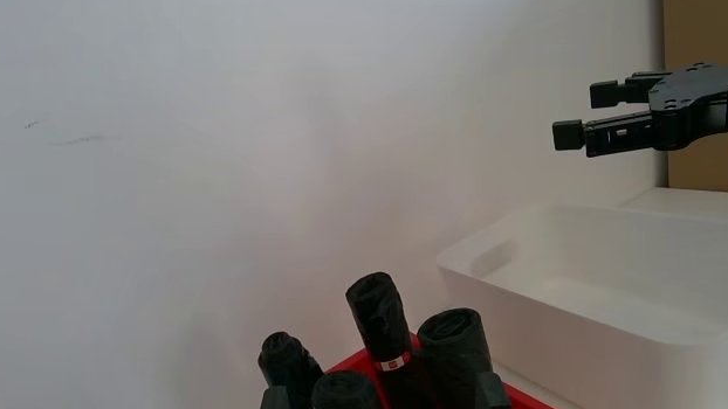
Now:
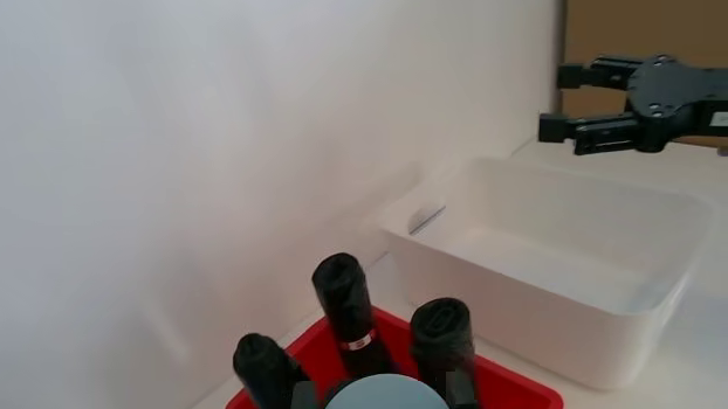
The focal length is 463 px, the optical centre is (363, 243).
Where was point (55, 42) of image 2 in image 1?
[163, 91]
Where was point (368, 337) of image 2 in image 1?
[400, 359]
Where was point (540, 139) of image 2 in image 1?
[553, 145]
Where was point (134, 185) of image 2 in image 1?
[212, 207]
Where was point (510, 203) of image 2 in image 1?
[588, 251]
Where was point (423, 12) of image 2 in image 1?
[493, 67]
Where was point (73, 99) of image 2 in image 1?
[170, 134]
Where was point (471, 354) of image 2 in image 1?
[484, 368]
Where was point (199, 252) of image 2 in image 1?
[264, 274]
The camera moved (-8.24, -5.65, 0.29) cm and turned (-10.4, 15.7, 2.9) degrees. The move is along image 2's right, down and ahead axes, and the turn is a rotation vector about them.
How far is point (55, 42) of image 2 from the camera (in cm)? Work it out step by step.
In image 1: (163, 91)
Lens distortion: small
Corrected for the turn = (163, 91) rotated by (10.4, -15.7, -2.9) degrees = (-55, -34)
Parallax in x = -55 - 55 = -110 px
Pixels from centre = -55 - 363 = -418 px
Depth = (focal length * move right - pixels from centre * move ahead) / parallax = (463 * (-8.24) - (-418) * 0.29) / (-110) = (-3815.12 - (-121.22)) / (-110) = -3693.9 / (-110) = 33.6 cm
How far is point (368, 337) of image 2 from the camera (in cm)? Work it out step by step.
In image 1: (400, 359)
Lens distortion: small
Corrected for the turn = (400, 359) rotated by (10.4, -15.7, -2.9) degrees = (276, 274)
Parallax in x = 276 - 368 = -92 px
Pixels from centre = 276 - 363 = -87 px
Depth = (focal length * move right - pixels from centre * move ahead) / parallax = (463 * (-8.24) - (-87) * 0.29) / (-92) = (-3815.12 - (-25.23)) / (-92) = -3789.89 / (-92) = 41.2 cm
